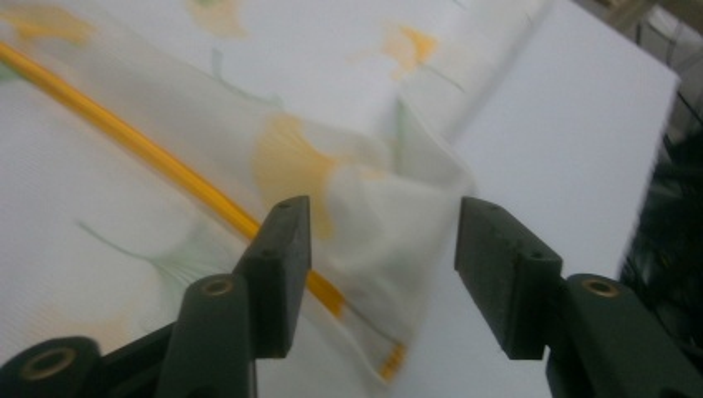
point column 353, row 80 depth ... 8.7 in.
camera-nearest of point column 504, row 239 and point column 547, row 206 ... Point column 504, row 239.
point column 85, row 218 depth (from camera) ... 6.0 in.
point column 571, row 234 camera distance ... 8.6 in.
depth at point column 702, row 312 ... 40.6 in.
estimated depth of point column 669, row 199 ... 41.2 in.
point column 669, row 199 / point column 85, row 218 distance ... 54.3 in.
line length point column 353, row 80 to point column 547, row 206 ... 5.7 in.
